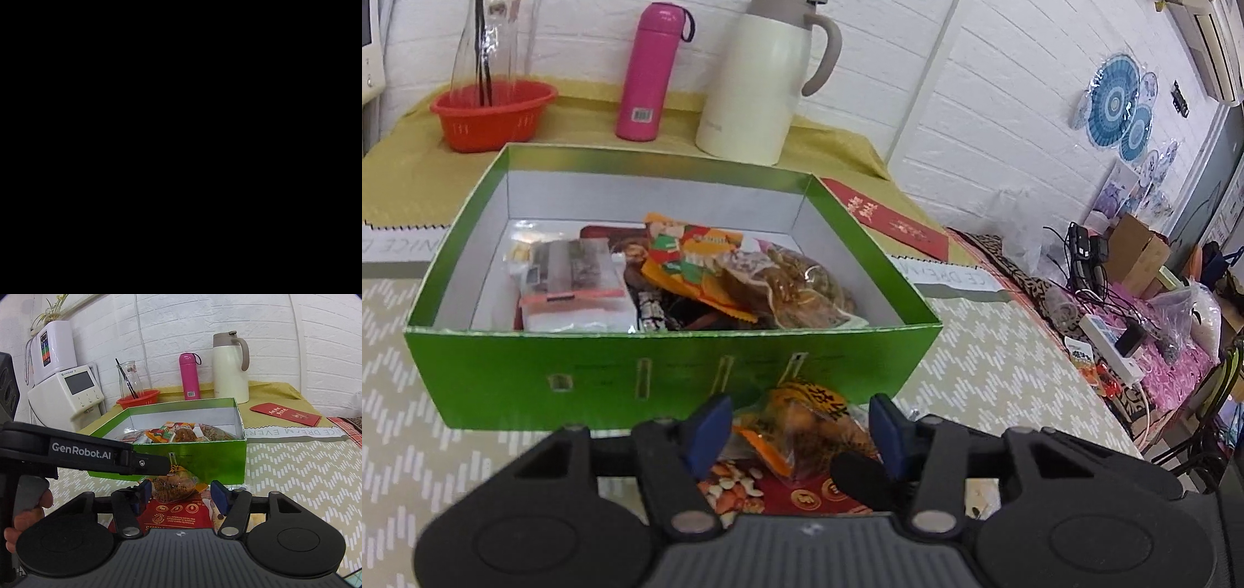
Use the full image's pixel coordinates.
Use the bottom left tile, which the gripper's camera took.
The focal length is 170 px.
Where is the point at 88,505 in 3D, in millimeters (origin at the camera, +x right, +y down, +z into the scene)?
(-47, 32, 71)

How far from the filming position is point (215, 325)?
0.543 m

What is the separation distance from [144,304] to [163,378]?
370 mm

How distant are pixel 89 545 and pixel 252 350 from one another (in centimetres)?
71.5

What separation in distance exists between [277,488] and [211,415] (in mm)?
240

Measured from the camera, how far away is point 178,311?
21.48 inches

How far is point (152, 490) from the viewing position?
0.192m

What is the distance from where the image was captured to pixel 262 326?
0.493 m

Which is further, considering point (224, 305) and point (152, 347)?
point (152, 347)

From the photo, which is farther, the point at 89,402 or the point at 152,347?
the point at 89,402

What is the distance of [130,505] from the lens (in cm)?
7.8

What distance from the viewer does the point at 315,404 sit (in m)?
0.559

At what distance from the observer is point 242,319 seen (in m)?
0.502

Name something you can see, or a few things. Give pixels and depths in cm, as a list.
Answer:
- green box (203, 461): 21.1 cm
- red envelope (286, 414): 40.9 cm
- white appliance (67, 394): 59.4 cm
- cream jug (231, 366): 50.8 cm
- red nut packet (178, 513): 17.5 cm

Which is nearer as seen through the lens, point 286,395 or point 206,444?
point 206,444

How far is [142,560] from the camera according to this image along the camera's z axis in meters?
0.041

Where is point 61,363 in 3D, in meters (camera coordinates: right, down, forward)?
(-0.564, -0.363, 0.580)

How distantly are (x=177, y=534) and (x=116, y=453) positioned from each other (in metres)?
0.068
